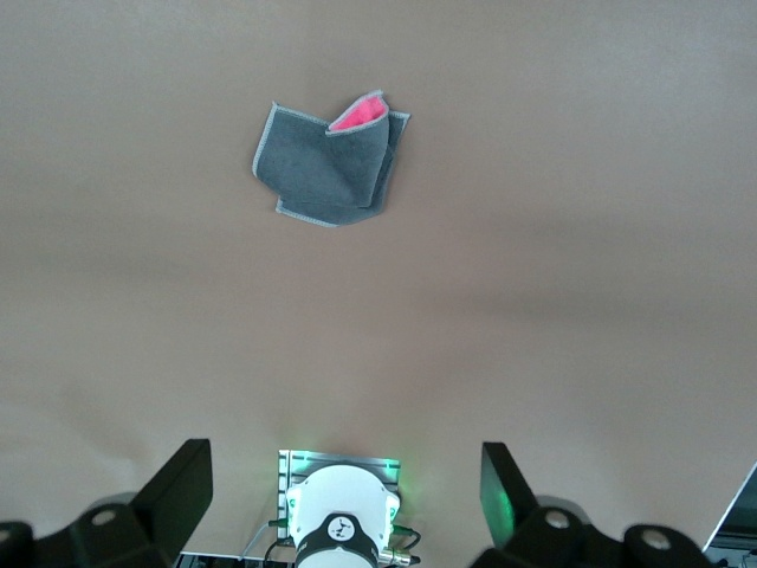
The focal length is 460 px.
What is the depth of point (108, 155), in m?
0.549
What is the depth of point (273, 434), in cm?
71.8
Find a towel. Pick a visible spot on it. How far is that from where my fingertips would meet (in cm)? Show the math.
Where the fingertips would meet: at (351, 452), depth ≈ 16.4 cm
Towel: at (327, 170), depth ≈ 54.1 cm
Ahead = object depth - fingertip depth = 54.1 - 16.4 = 37.7 cm
Right of the fingertips ≈ -5.4 cm
Down from the fingertips ≈ -19.6 cm
Total distance = sqrt(ahead^2 + right^2 + down^2) = sqrt(37.7^2 + (-5.4)^2 + (-19.6)^2) = 42.8 cm
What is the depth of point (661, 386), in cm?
68.0
